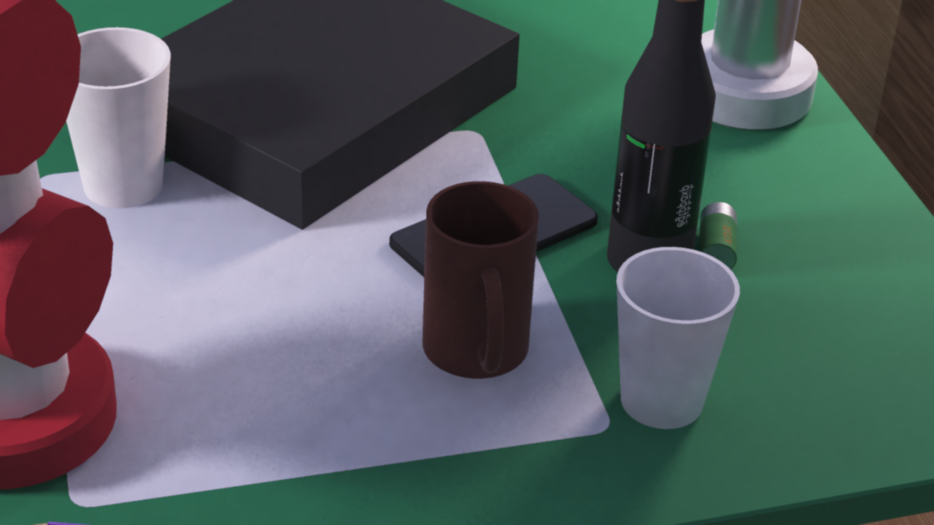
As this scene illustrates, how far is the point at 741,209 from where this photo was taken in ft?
4.398

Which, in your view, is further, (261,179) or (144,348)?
(261,179)

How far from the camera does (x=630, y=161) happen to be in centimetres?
121.7

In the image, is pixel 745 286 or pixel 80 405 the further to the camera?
pixel 745 286

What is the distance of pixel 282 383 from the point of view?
1170 mm

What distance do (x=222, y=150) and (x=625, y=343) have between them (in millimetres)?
357

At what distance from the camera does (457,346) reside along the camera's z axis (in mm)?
1168

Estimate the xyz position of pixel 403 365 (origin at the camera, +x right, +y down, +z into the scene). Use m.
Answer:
(-0.041, 0.067, 1.189)

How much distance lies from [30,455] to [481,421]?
0.276 meters

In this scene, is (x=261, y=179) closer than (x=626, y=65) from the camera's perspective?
Yes

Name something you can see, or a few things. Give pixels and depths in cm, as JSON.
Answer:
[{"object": "cup", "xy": [668, 348], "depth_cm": 110.0}, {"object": "battery", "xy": [719, 232], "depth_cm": 127.3}]

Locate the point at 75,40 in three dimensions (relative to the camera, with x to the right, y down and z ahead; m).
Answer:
(-0.208, -0.118, 0.973)

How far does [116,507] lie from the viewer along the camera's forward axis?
1.079 metres

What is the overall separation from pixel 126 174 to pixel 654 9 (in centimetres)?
50.9

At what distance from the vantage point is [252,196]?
131.7 centimetres

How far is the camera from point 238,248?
128.0 centimetres

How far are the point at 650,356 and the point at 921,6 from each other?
1.351 metres

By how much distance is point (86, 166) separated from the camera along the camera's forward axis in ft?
4.242
